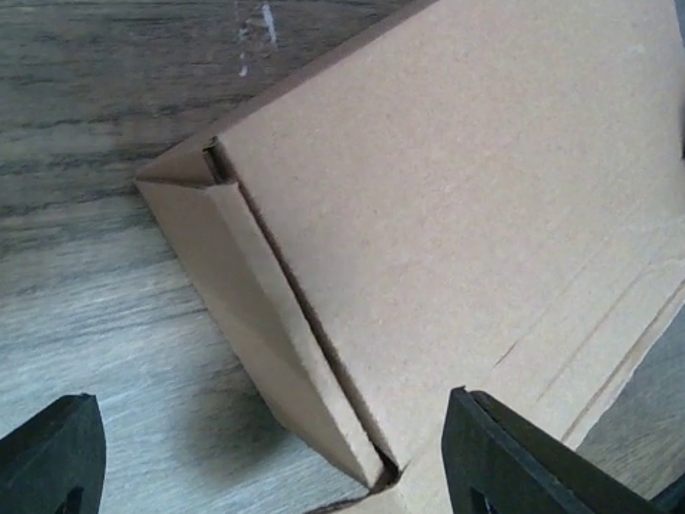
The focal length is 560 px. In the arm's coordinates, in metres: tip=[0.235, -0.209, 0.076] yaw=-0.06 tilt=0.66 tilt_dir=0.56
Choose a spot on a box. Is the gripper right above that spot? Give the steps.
Box: pixel (463, 202)
Going straight down, the gripper lands at: (139, 333)
Error right in the picture ~ 0.067 m
Error up in the picture ~ 0.036 m
Picture right, in the arm's axes = (cos(yaw), sin(yaw)) = (cos(-0.06), sin(-0.06)) = (0.998, -0.060)
Picture up, in the arm's axes = (-sin(yaw), cos(yaw)) = (0.060, 0.998)
Move = error right * picture right + error up * picture up = 0.067 * (0.998, -0.060) + 0.036 * (0.060, 0.998) = (0.069, 0.032) m
Goal = tip + move = (0.235, -0.209) + (0.069, 0.032) = (0.304, -0.177) m
Distance to move = sqrt(0.069**2 + 0.032**2) = 0.076 m
Lined up (within 0.02 m)? 0.076 >= 0.02, so no
